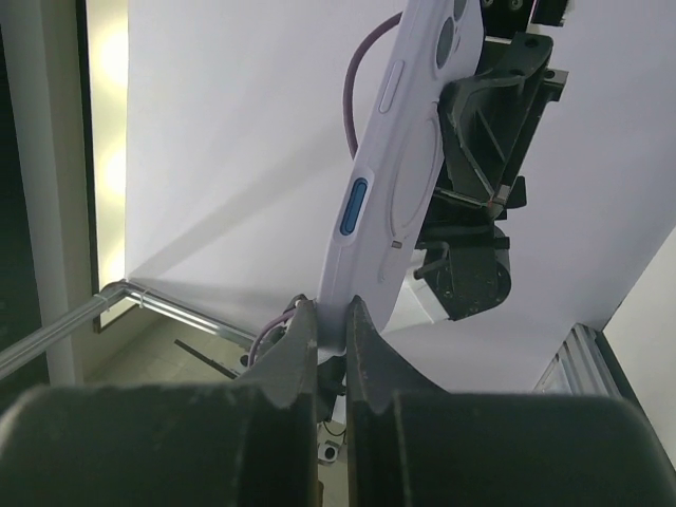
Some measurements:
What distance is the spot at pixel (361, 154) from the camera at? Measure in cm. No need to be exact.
12 centimetres, roughly.

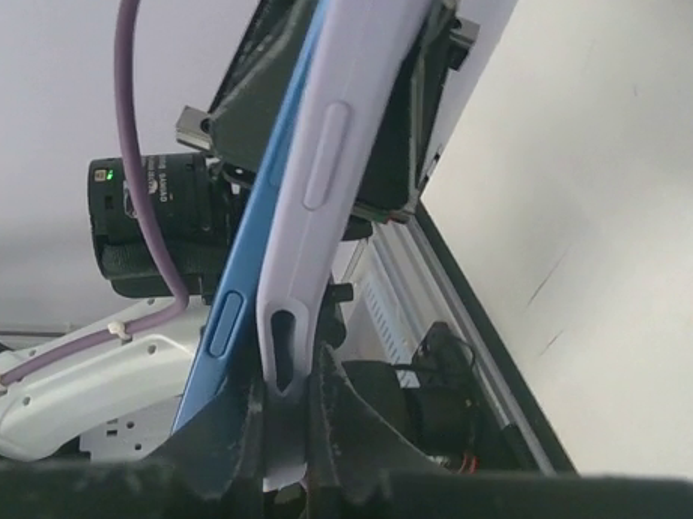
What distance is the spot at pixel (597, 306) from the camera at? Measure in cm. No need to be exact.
43 centimetres, roughly.

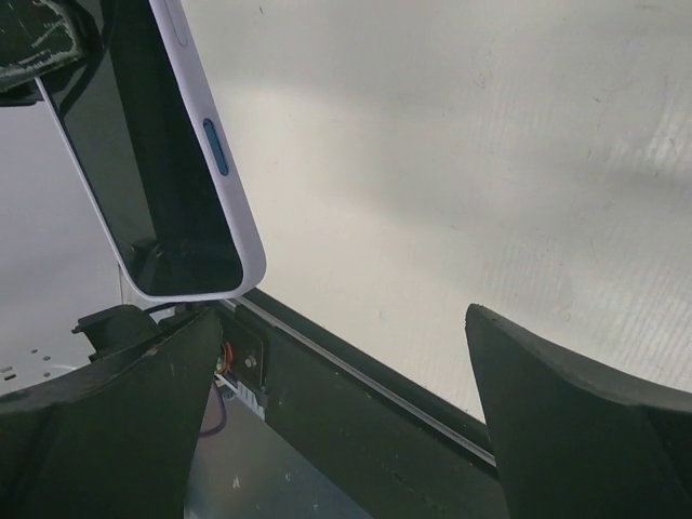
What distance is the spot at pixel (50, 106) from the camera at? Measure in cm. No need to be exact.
16 centimetres, roughly.

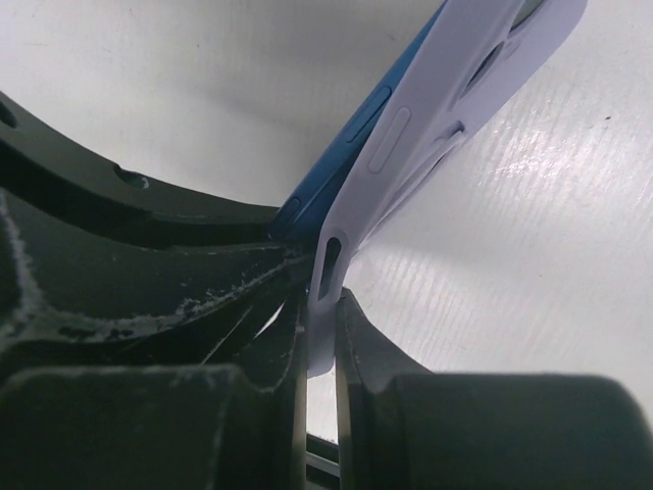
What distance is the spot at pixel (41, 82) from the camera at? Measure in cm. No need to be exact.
22 centimetres, roughly.

